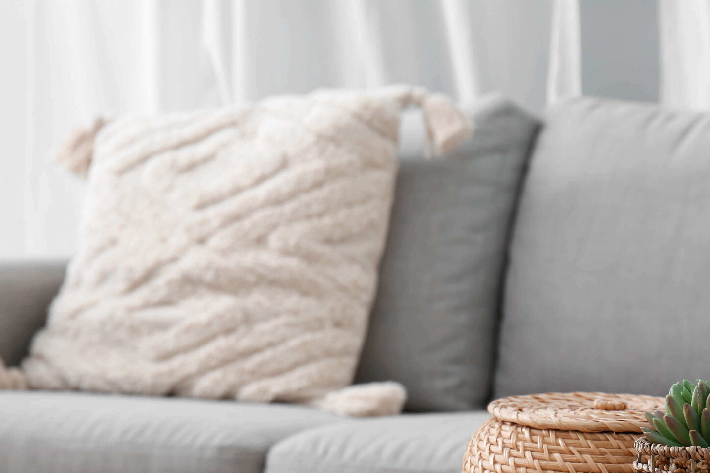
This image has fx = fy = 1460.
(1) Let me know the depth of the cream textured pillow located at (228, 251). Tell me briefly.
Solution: I'd say 1.89 meters.
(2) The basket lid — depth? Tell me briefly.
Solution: I'd say 1.06 meters.
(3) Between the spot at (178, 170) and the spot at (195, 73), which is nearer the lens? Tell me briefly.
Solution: The closer one is the spot at (178, 170).
